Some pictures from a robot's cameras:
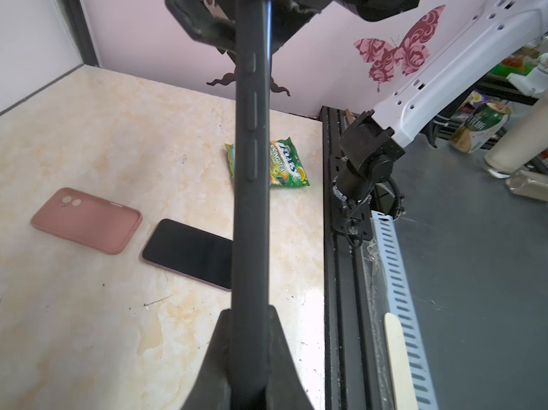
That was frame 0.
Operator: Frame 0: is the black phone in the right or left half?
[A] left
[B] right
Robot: A
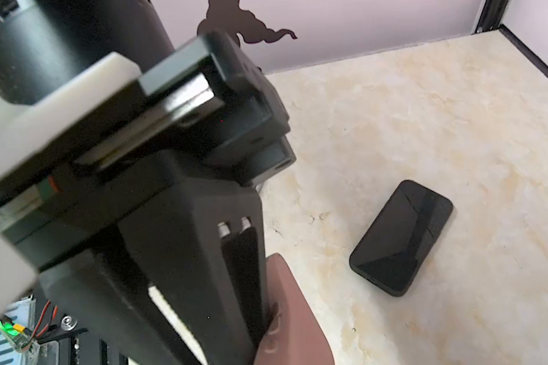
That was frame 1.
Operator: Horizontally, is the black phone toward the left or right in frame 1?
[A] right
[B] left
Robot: A
